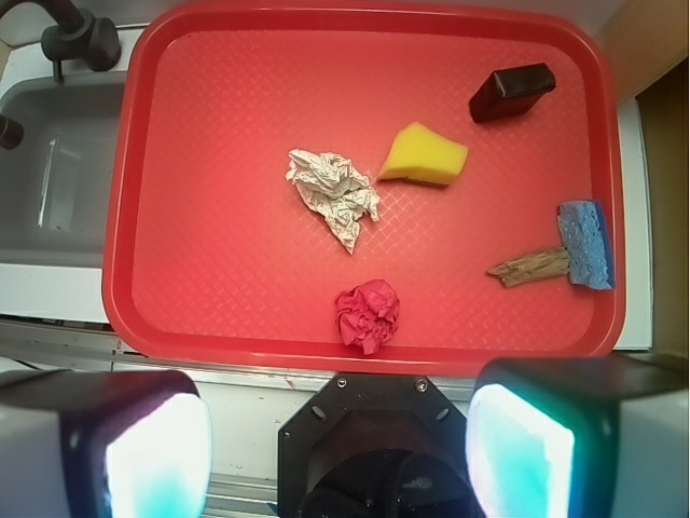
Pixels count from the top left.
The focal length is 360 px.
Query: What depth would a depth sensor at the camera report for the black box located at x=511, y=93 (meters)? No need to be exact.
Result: About 0.25 m from the camera.
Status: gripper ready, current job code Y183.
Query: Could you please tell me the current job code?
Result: The job code is Y183.
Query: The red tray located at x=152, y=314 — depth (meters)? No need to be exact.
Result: It's about 0.28 m away.
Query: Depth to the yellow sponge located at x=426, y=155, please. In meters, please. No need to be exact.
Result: It's about 0.26 m away.
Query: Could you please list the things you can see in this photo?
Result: I can see a red tray, crumpled white paper, crumpled red paper, a yellow sponge, a blue sponge-like piece, a piece of wood, a small dark box, a grey sink with a dark tap, and the gripper.
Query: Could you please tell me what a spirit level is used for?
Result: A spirit level is used to check whether a surface is perfectly horizontal or vertical.
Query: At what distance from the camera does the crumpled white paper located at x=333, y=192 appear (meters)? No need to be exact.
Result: It's roughly 0.27 m from the lens.
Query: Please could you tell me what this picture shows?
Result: It shows a view from above of a red tray with several small objects scattered on it, next to a grey sink, with a gripper in the foreground.
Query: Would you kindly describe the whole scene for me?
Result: A red tray holds a few small items, including crumpled pieces of paper, a yellow sponge, a blue sponge-like piece, a piece of wood and a dark box. A grey sink with a dark tap is to the left of the tray. The gripper's two fingers, with glowing light on them, are visible at the bottom of the view.
